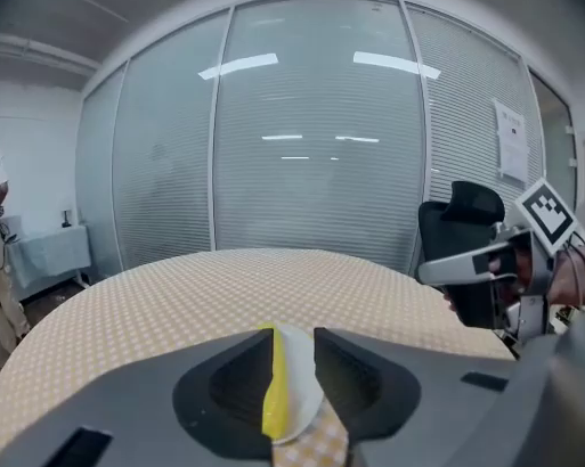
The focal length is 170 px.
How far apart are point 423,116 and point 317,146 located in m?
0.569

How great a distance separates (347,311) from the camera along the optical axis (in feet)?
1.056

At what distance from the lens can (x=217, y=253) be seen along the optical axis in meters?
0.662

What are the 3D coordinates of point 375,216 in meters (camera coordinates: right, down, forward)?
(0.398, -0.083, 0.784)

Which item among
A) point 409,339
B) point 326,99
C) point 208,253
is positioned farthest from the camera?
point 326,99

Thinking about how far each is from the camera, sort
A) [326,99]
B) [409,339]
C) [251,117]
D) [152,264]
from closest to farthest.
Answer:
[409,339]
[152,264]
[326,99]
[251,117]

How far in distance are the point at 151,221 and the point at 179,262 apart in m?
0.764

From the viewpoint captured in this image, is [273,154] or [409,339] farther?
[273,154]

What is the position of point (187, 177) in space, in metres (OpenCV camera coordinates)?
(-0.608, -0.339, 0.894)

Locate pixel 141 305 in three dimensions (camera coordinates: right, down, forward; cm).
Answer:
(-32.8, 15.3, 28.1)

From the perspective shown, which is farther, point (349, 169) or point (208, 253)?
point (349, 169)

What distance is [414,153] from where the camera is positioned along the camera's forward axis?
0.700 m

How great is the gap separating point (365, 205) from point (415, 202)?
0.256 metres

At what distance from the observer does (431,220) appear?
24.20 inches

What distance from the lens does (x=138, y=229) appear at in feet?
3.391

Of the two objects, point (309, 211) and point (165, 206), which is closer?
point (309, 211)

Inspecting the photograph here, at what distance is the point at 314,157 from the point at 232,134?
1.470 feet

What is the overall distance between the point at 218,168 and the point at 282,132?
0.382m

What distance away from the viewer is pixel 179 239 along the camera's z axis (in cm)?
97.6

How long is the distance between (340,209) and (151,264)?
82.2 centimetres

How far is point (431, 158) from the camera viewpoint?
26.93 inches

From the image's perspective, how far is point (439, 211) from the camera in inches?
23.90

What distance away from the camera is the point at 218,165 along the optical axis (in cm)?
85.9
